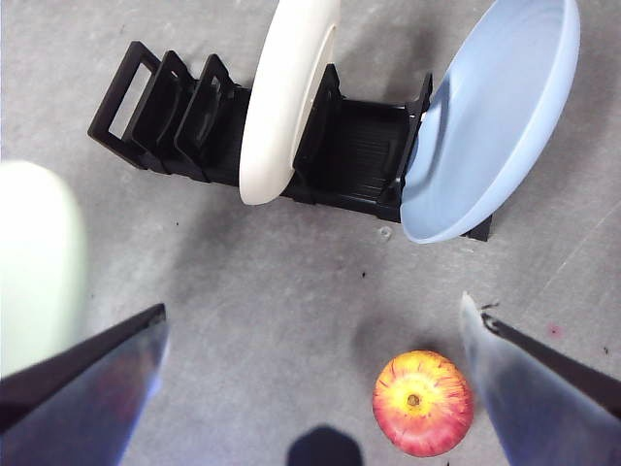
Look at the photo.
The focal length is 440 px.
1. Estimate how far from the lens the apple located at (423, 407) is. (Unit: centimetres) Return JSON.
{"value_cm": 29.8}
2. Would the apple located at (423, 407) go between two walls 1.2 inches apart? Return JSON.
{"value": false}
